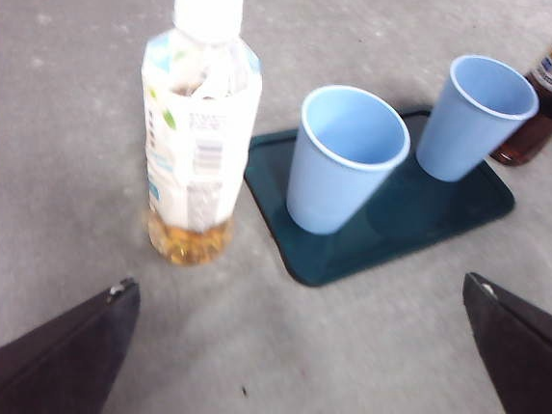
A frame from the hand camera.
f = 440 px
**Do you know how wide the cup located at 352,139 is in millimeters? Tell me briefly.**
The cup located at 352,139: about 74 millimetres.

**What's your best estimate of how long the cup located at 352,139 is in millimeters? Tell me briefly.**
120 millimetres end to end.

